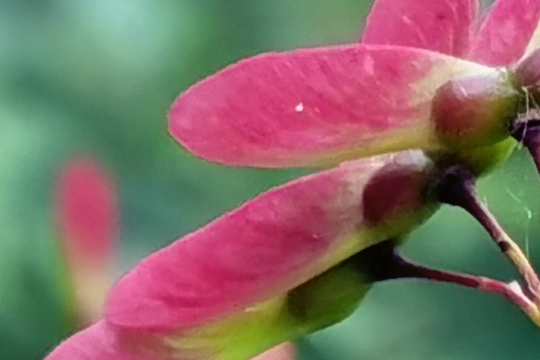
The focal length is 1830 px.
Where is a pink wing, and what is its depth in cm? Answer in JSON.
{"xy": [267, 246], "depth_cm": 11.0}
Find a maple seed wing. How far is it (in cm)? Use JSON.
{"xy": [316, 107], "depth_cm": 10.5}
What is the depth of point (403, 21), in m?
0.119
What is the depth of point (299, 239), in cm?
11.1
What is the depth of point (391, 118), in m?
0.109
